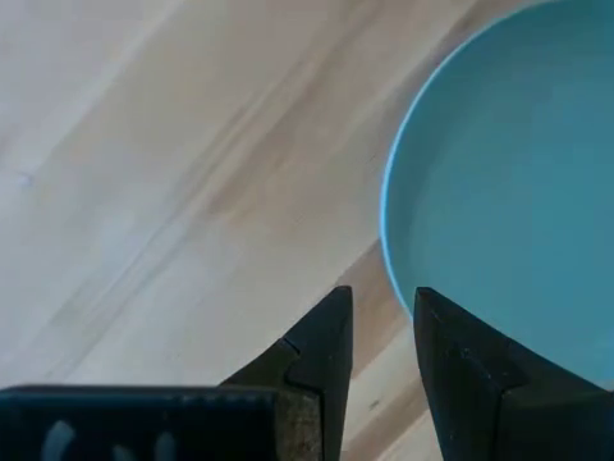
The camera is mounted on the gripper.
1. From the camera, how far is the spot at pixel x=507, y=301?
The spot at pixel x=507, y=301 sits about 204 millimetres away.
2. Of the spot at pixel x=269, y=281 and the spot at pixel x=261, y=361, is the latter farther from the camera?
no
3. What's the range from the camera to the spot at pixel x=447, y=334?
I'd say 76 millimetres.
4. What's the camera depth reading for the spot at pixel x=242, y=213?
I'd say 199 millimetres.
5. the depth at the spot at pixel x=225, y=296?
I'd say 206 millimetres.
